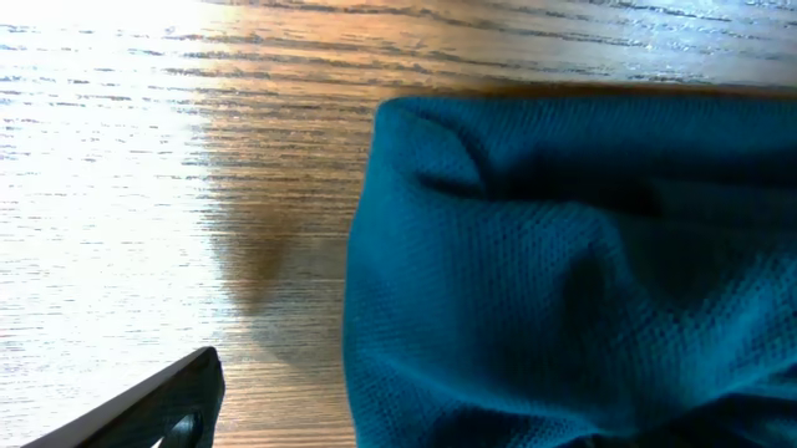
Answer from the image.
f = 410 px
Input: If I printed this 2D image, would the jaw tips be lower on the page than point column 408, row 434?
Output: No.
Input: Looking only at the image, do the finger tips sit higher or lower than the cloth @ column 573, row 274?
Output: In the image, the finger tips appear lower than the cloth @ column 573, row 274.
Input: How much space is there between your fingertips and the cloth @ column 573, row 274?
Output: Close to 47 millimeters.
